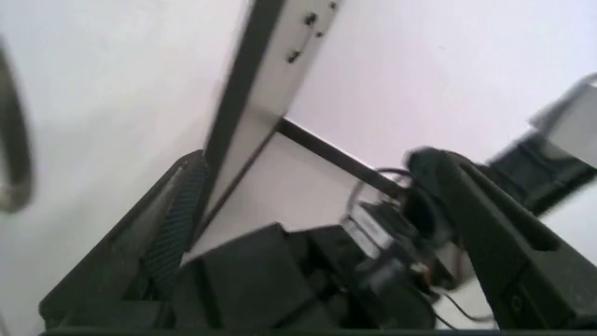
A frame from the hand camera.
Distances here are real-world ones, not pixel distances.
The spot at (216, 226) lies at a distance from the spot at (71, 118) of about 34.8in.
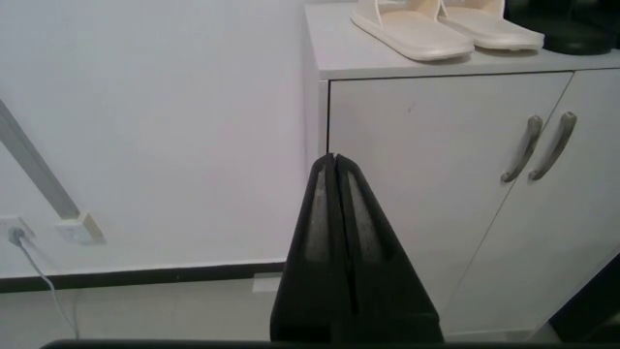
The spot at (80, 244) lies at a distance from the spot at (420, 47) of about 39.4in.
